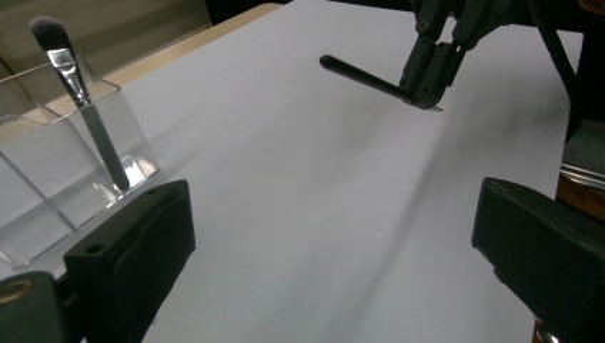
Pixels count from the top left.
Not the pixel distance, the real one: how far is point (263, 206) from point (430, 312)? My estimate is 0.141 m.
farther from camera: point (298, 62) or point (585, 295)? It's point (298, 62).
How far into the scene is point (531, 212), counting from the camera? Approximately 0.073 m.
Which of these two is further from the camera: point (321, 126), point (263, 206)? Point (321, 126) lies farther out.
distance camera point (430, 312) 0.188 m.
